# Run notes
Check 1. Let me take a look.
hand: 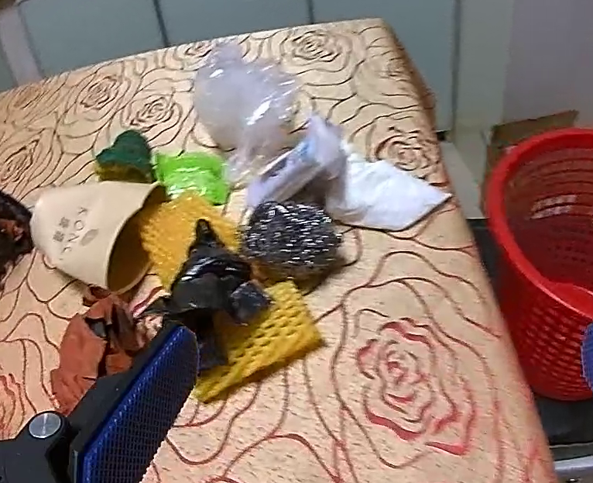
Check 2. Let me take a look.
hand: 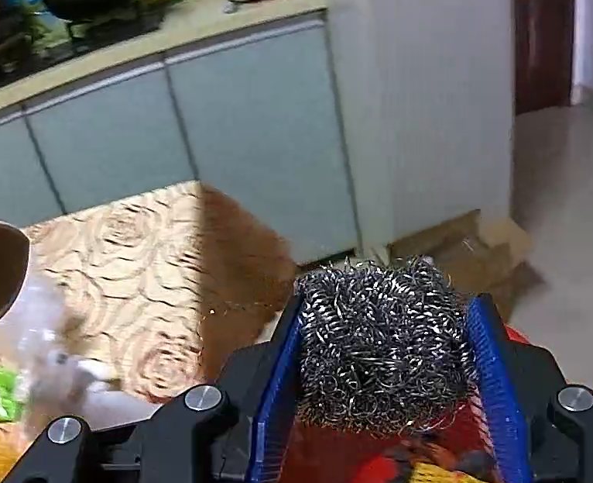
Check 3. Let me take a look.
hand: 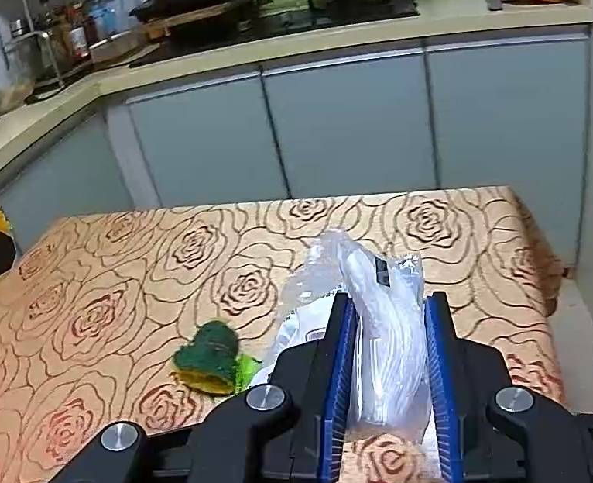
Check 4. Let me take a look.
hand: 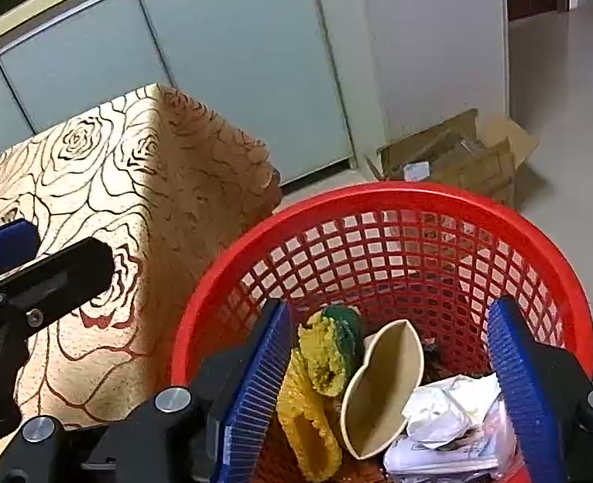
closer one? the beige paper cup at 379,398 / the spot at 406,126 the beige paper cup at 379,398
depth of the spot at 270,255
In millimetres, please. roughly 289 mm
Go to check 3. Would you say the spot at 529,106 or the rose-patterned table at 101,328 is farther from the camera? the spot at 529,106
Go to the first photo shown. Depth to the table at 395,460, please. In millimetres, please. roughly 207 mm
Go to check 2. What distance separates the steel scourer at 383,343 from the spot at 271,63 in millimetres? roughly 1033 mm
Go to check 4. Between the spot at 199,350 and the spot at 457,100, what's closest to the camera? the spot at 199,350
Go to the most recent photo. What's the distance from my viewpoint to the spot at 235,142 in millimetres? roughly 585 mm
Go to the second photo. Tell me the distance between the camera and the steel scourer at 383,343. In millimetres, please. roughly 106 mm
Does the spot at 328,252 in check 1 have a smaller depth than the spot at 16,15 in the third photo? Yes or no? yes
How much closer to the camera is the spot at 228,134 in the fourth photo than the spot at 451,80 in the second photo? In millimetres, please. 304 mm
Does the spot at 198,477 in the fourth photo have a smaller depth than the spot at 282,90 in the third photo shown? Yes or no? yes
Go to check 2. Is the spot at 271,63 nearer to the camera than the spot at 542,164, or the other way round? the spot at 271,63
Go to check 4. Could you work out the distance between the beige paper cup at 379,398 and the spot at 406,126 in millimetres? roughly 787 mm
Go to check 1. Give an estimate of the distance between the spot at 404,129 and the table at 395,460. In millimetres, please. roughly 262 mm
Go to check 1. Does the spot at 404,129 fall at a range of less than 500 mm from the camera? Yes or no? yes
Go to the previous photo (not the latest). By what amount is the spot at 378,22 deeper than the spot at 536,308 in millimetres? roughly 597 mm
